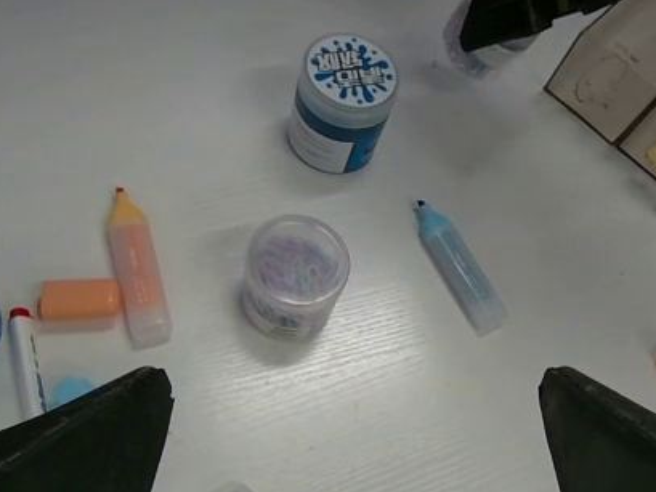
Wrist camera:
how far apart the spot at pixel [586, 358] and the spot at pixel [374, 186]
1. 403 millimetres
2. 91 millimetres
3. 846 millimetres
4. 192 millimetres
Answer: 4
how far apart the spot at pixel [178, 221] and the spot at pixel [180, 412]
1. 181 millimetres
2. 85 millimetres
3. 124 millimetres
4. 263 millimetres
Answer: 3
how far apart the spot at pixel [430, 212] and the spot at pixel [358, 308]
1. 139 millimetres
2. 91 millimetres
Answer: 2
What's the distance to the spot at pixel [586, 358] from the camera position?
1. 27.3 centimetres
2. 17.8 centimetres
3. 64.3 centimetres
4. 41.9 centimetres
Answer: 4
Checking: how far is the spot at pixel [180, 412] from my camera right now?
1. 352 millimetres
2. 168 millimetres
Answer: 1
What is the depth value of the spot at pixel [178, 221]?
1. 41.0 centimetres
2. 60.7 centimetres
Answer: 1
